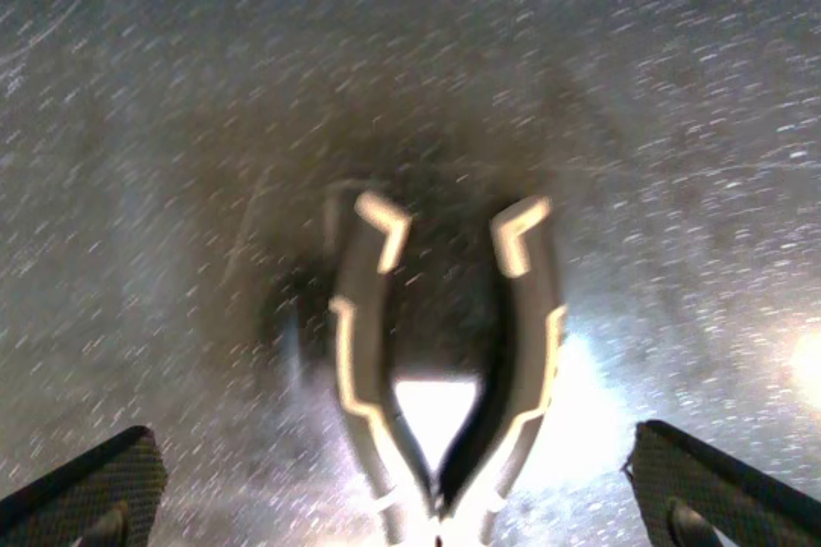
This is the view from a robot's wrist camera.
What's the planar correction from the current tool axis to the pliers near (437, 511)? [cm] right 1.3, then down 4.4
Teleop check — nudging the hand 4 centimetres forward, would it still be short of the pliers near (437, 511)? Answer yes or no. no
